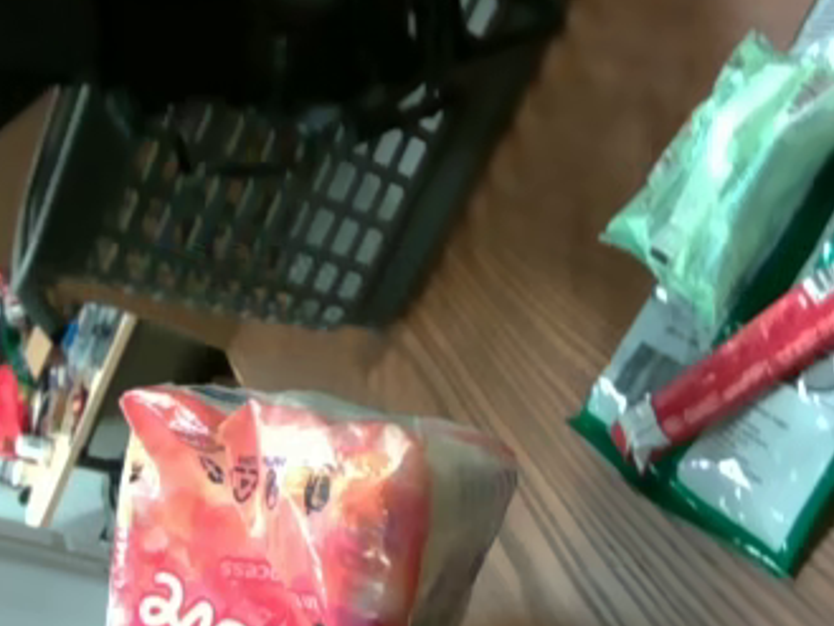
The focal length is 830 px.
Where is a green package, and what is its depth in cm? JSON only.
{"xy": [703, 221], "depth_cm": 35.9}
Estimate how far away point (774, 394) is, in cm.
33.9
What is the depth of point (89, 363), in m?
2.111
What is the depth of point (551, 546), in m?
0.446
